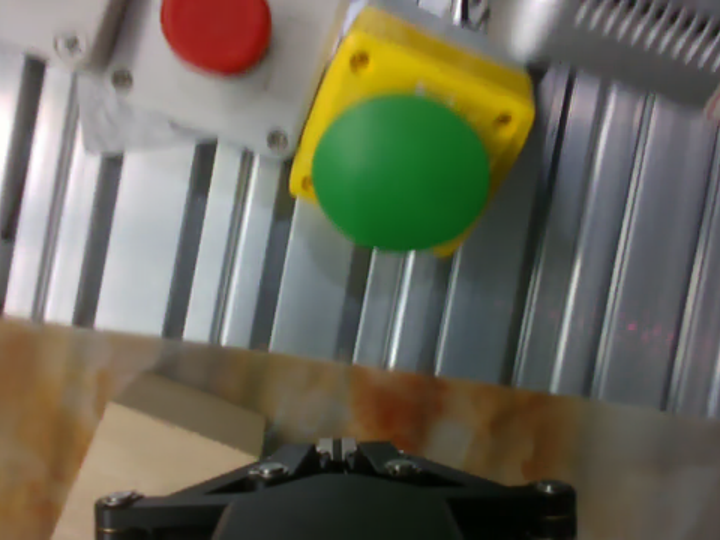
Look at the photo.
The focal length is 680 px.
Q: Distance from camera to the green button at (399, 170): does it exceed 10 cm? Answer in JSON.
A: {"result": true}
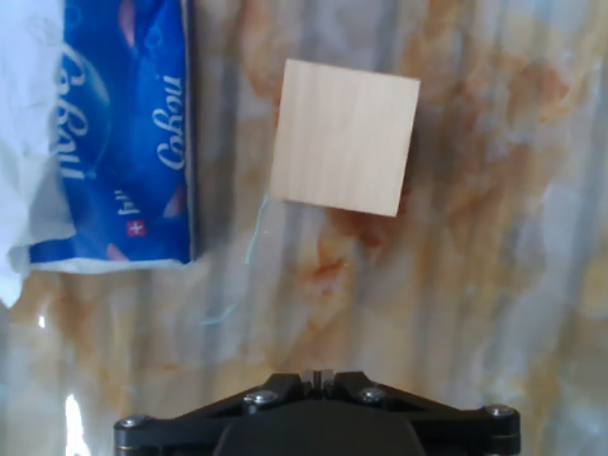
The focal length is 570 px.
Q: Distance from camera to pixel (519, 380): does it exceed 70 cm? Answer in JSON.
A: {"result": false}
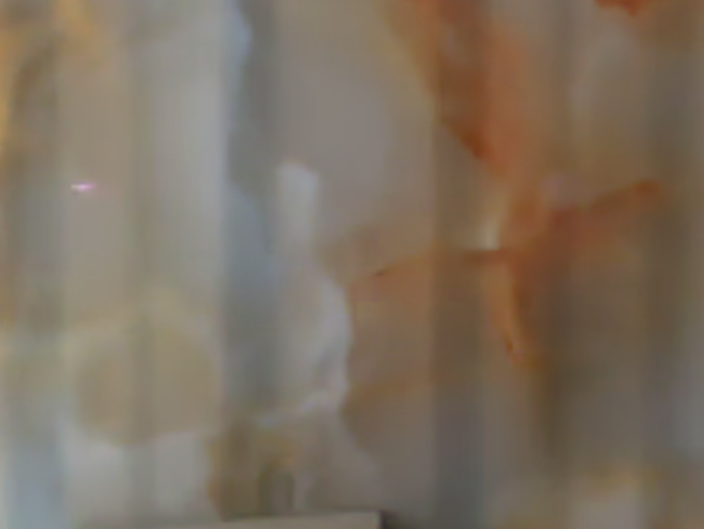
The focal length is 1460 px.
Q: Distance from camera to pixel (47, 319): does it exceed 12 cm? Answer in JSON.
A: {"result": true}
